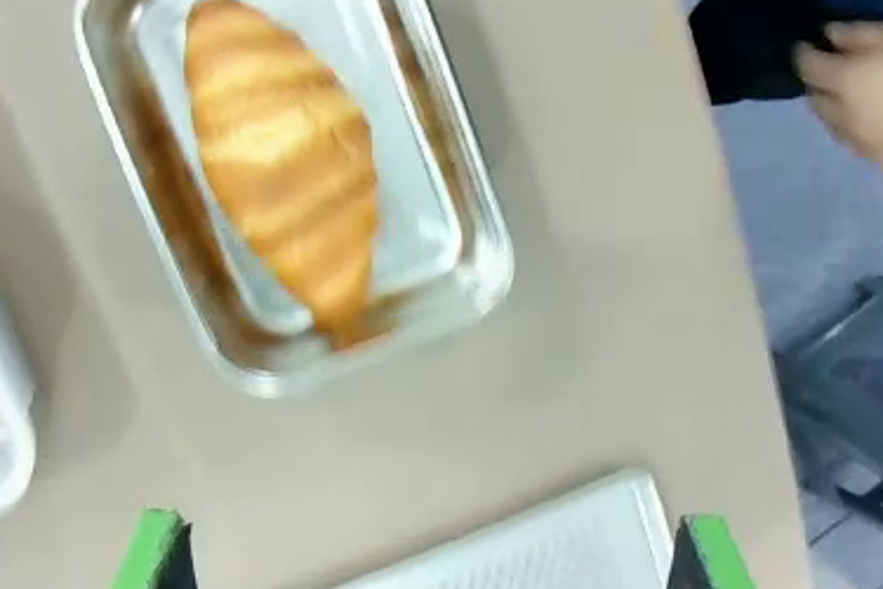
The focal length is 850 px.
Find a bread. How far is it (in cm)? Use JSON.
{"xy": [283, 135], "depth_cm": 31.9}
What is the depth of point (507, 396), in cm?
41.0
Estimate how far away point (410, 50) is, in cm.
34.9
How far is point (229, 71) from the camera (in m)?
0.319
